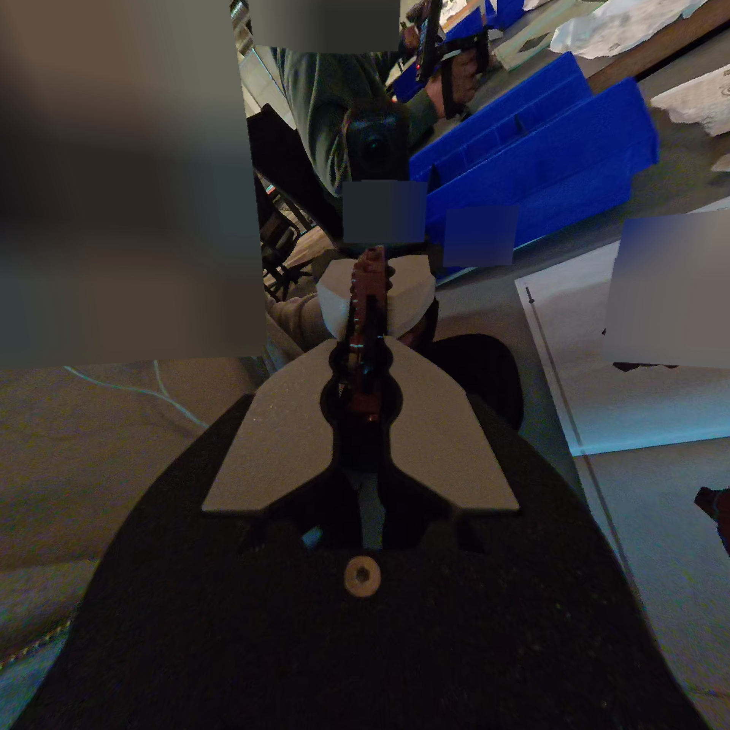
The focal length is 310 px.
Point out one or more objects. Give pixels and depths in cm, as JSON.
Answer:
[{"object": "light grey sleeve", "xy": [294, 316], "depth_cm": 34.7}]

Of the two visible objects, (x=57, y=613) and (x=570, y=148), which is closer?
(x=57, y=613)

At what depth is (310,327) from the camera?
1.089ft

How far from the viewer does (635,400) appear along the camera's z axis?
18.8 centimetres

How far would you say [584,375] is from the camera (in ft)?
0.712

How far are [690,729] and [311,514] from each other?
0.063 meters

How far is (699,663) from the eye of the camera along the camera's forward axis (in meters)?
0.124

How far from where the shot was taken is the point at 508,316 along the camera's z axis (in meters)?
0.297

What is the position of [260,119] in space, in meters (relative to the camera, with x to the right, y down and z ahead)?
(-0.330, -0.778, 0.969)

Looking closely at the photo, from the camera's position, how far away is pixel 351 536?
0.816ft

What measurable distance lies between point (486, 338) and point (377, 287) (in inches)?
7.46

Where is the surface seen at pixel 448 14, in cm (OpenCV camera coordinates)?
(60.5, -253.0, 220.9)

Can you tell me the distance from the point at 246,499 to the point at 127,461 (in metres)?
0.144

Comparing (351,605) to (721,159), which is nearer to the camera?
(351,605)

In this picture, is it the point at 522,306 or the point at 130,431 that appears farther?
the point at 522,306

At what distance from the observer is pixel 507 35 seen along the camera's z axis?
37.89 inches

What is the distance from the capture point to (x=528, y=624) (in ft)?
0.145

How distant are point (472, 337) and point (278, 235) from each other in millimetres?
2648
